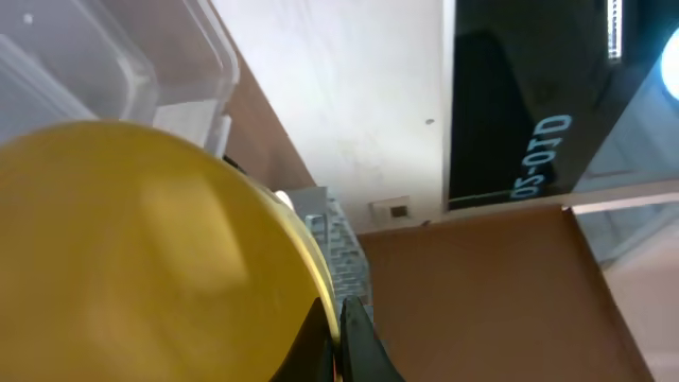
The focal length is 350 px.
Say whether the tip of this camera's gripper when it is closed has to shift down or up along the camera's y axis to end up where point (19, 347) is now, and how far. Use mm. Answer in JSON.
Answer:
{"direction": "down", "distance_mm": 18}

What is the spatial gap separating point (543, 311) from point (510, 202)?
1.132 ft

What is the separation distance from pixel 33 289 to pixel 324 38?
0.591 metres

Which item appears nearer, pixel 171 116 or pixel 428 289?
pixel 171 116

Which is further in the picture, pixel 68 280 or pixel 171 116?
pixel 171 116

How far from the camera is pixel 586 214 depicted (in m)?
1.155

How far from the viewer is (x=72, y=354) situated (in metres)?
0.120

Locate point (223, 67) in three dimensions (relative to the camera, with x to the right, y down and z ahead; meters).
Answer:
(-0.115, -0.123, 0.338)

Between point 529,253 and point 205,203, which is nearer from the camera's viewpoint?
point 205,203

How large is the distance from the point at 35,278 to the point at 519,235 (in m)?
1.219

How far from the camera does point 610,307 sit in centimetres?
95.0

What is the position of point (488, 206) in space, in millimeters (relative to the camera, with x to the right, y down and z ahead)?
(494, 48, 1145)

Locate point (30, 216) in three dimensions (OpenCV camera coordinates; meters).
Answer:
(-0.101, 0.008, 0.111)

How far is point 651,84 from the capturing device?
2.399 feet

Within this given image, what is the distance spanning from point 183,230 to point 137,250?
20 mm

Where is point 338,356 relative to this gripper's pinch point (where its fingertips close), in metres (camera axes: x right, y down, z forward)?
(0.001, 0.002, -0.021)

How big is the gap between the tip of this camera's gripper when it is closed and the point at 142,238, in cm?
7.8

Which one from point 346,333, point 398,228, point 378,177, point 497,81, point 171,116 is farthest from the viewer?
point 398,228

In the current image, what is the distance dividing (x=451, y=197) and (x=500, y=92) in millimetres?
428

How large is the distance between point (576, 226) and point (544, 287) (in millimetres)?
235

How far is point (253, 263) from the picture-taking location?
121 millimetres

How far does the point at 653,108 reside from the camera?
79.3cm

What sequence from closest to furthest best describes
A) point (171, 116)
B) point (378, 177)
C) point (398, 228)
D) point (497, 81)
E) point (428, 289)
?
point (171, 116) → point (497, 81) → point (378, 177) → point (428, 289) → point (398, 228)

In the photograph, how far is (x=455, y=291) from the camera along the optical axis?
1.076 m

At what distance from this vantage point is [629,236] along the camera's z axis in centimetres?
115.8

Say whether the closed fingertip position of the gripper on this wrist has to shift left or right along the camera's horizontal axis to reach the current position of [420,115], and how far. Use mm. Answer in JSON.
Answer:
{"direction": "right", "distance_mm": 185}

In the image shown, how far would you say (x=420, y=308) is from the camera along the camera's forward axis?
107.9 cm
